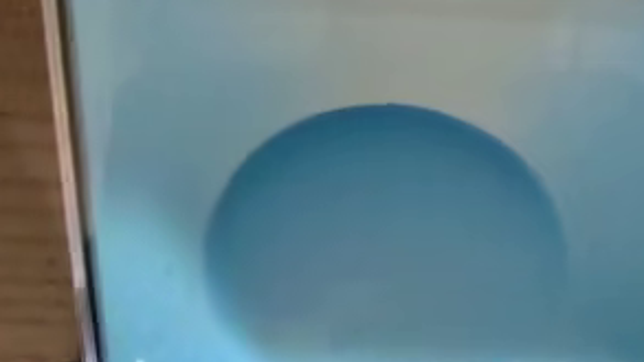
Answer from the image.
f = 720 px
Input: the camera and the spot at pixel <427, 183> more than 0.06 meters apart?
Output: Yes
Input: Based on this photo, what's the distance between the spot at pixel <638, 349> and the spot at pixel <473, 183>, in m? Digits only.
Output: 0.029
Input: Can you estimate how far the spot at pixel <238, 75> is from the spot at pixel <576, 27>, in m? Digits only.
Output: 0.034
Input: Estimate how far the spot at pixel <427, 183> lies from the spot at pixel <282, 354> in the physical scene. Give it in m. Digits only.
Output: 0.027
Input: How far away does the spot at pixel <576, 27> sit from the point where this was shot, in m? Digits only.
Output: 0.067
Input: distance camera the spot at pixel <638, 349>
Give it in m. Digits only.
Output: 0.080
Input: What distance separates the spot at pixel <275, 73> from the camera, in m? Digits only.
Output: 0.072
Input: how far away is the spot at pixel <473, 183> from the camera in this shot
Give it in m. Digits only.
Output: 0.074
